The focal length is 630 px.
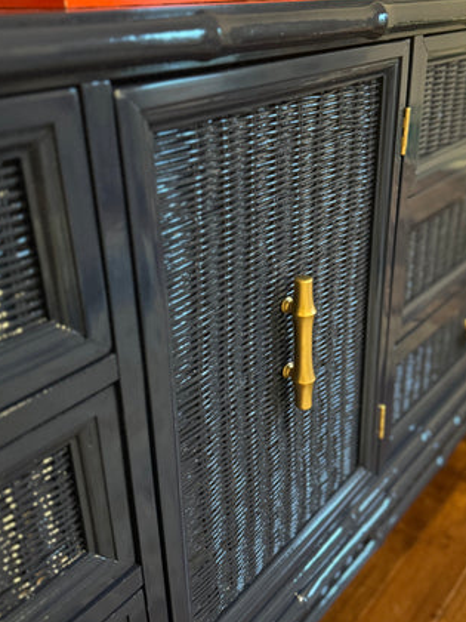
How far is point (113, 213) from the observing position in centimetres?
43

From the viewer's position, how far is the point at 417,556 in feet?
3.73

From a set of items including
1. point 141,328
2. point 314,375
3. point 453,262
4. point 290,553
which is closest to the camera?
point 141,328

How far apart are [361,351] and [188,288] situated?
14.4 inches

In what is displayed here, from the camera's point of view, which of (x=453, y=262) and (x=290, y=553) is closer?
(x=290, y=553)

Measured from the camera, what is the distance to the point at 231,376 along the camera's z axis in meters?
0.60

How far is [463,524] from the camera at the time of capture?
3.91ft

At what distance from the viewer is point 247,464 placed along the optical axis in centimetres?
67

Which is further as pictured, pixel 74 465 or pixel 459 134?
pixel 459 134

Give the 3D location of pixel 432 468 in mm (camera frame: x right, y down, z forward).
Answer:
(346, 272, 1097)

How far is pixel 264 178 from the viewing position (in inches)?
22.2

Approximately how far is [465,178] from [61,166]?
2.27 ft

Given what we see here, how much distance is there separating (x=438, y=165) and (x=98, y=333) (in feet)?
1.86

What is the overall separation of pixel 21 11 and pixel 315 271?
0.38m

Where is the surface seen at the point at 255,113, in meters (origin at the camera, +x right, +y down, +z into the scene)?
(0.02, -0.17, 0.53)

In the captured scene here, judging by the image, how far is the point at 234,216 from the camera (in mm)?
545

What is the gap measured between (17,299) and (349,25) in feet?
1.24

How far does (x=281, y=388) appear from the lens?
0.67 metres

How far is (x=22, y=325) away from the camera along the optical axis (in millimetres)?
423

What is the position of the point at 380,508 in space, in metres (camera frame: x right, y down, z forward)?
(0.22, 0.30, 0.96)

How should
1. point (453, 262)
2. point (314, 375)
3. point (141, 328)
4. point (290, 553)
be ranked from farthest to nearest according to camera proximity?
point (453, 262) > point (290, 553) > point (314, 375) > point (141, 328)

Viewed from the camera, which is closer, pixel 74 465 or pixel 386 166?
pixel 74 465

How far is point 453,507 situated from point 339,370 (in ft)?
2.04
